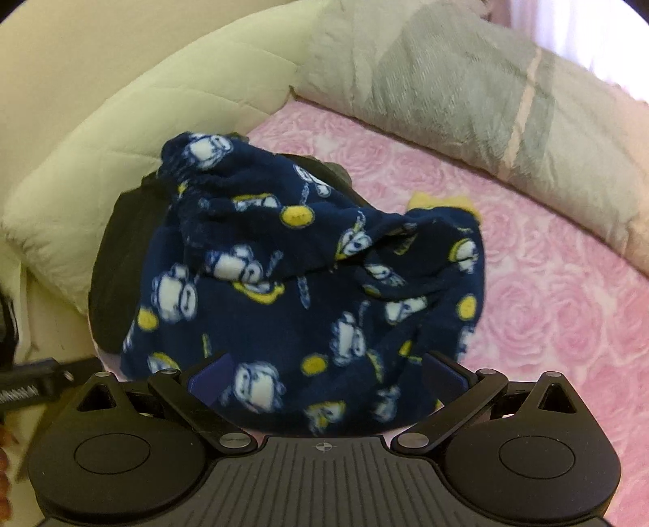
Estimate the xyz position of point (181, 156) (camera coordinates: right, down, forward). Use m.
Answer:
(-0.147, -0.130, 0.275)

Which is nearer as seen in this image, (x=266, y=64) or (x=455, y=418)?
(x=455, y=418)

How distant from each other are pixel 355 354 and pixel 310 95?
0.741m

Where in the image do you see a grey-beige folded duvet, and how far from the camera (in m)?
(466, 89), 0.464 m

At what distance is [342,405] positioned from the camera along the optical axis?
0.993 ft

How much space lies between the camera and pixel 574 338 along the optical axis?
32.1cm

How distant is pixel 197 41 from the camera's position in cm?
55.2

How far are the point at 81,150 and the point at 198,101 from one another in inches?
11.64

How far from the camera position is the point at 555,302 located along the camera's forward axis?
13.95 inches

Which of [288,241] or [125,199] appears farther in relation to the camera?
[125,199]

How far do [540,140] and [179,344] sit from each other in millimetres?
646

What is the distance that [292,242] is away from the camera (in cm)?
28.6

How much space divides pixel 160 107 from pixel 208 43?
0.235 metres

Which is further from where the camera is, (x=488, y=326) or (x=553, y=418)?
(x=488, y=326)

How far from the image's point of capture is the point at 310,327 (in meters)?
0.306

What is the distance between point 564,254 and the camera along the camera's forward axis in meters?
0.384

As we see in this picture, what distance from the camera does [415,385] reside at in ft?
0.999

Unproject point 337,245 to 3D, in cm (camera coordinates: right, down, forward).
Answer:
(1.7, -3.6, 30.4)

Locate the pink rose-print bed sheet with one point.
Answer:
(547,292)
